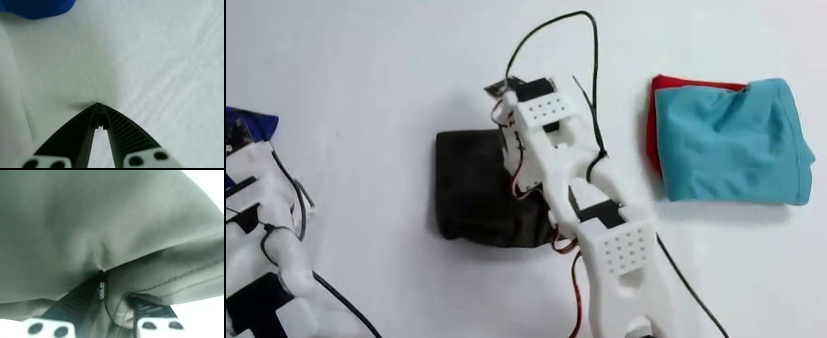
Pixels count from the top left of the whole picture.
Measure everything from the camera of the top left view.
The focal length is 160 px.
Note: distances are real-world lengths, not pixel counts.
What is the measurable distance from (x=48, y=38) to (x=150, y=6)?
0.254ft

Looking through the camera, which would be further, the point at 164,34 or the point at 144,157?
the point at 164,34

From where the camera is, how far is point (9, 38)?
0.116 metres

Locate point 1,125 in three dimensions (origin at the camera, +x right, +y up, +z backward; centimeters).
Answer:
(-8.8, -3.3, -12.6)

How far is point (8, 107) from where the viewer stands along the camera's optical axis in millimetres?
124

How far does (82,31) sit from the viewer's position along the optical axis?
117 mm

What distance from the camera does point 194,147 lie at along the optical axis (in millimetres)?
134

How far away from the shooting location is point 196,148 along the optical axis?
134 millimetres

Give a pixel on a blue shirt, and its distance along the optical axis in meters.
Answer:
(35, 7), 0.102 meters

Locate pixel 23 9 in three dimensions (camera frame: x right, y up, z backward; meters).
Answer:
(-0.057, 0.049, -0.102)

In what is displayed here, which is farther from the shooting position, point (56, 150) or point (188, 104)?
point (188, 104)

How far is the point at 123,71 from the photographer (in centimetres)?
12.2

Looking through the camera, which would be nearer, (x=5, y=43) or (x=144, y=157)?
(x=144, y=157)

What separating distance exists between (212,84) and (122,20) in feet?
0.283

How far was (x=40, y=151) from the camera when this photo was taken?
0.259 ft

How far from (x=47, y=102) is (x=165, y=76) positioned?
0.311 ft

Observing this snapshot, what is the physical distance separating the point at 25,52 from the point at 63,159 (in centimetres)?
8.5

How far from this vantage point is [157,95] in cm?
12.6
